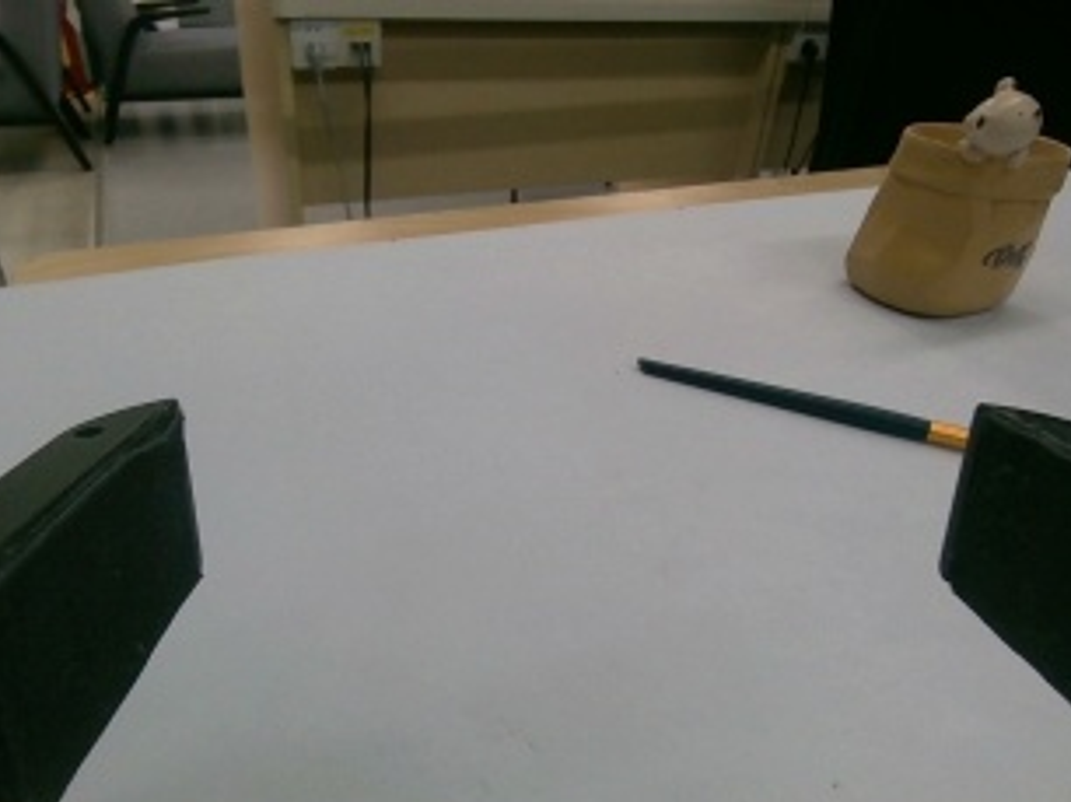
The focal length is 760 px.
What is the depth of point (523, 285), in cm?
38.4
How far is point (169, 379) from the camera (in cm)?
28.9
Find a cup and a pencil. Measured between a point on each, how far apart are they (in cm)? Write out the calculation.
Cup: at (939, 253), depth ≈ 35.3 cm
Pencil: at (883, 422), depth ≈ 27.9 cm
Gap in the image plane ≈ 10.2 cm
Depth gap = 35.3 - 27.9 = 7.4 cm
Distance = sqrt(gap in the image plane^2 + depth gap^2) = sqrt(10.2^2 + 7.4^2) = 12.6 cm
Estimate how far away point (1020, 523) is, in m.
0.084
